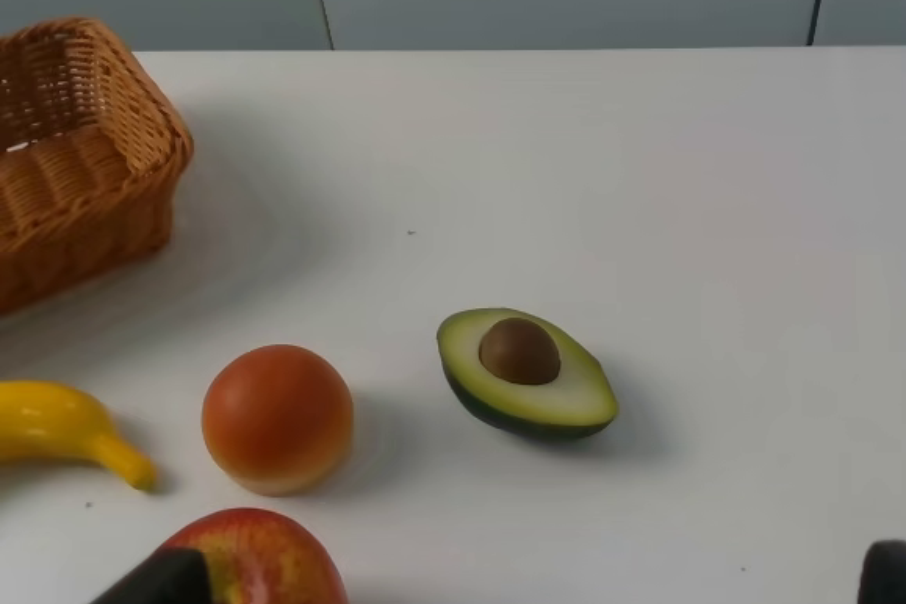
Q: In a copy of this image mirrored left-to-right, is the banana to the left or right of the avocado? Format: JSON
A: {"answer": "right"}
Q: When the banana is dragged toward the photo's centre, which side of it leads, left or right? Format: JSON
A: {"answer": "right"}
